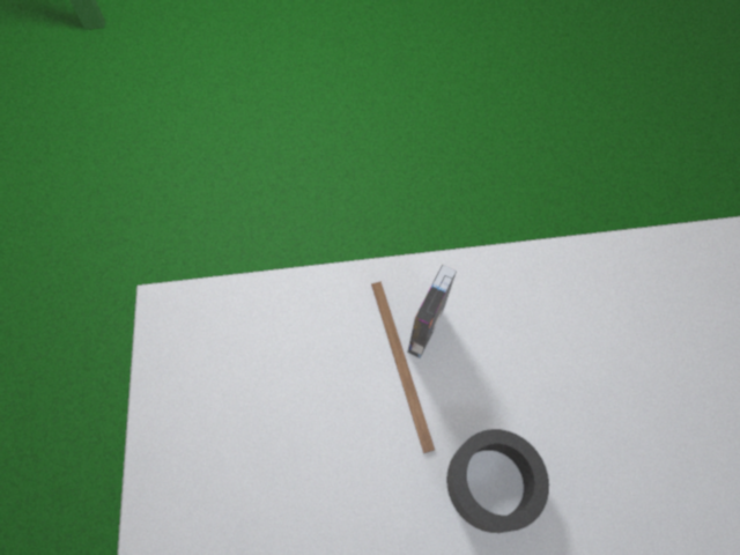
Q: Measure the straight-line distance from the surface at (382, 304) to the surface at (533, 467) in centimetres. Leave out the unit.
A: 28.3
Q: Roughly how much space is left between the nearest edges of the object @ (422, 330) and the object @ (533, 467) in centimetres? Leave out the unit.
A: 12.1
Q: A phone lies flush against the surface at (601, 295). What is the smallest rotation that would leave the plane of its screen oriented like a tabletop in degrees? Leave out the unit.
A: 0
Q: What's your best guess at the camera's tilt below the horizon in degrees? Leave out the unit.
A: 62
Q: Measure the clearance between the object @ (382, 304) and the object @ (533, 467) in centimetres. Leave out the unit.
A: 2.2
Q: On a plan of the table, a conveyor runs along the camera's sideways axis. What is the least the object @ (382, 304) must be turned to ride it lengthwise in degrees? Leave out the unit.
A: 75
